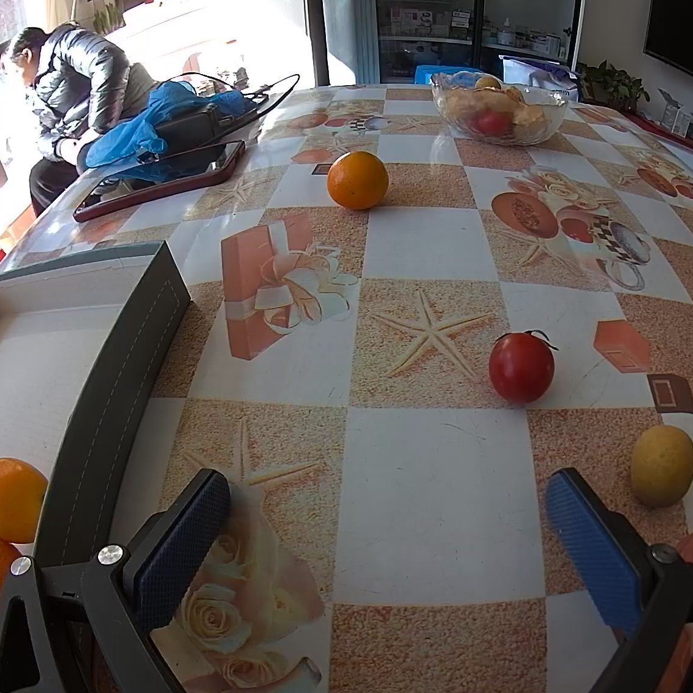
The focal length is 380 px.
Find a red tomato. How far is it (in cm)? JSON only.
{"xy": [519, 364], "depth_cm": 11.6}
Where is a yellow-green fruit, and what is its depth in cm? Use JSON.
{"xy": [663, 461], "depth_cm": 9.3}
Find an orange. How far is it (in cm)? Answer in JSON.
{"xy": [356, 176], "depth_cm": 18.0}
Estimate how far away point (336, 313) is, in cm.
15.4
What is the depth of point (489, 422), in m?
0.12
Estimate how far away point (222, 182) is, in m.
0.24
